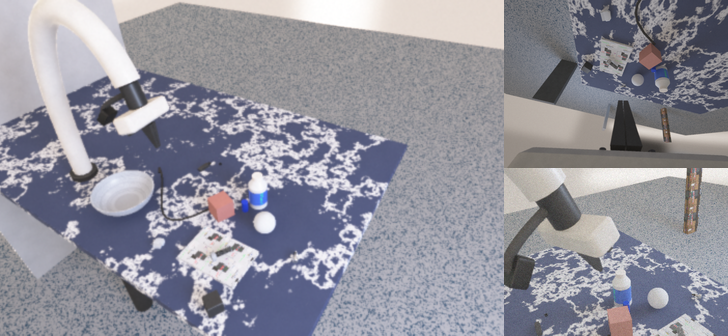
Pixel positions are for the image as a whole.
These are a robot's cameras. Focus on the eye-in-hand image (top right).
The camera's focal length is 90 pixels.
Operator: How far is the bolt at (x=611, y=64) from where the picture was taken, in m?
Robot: Approximately 0.412 metres.
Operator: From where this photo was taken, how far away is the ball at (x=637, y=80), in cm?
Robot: Approximately 43.6 centimetres.
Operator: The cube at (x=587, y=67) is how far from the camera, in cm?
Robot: Approximately 44.7 centimetres.
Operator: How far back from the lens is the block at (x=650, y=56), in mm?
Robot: Approximately 316 millimetres.
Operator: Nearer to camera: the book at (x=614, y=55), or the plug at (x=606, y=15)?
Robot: The plug.
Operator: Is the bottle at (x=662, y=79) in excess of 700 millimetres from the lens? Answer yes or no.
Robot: No.
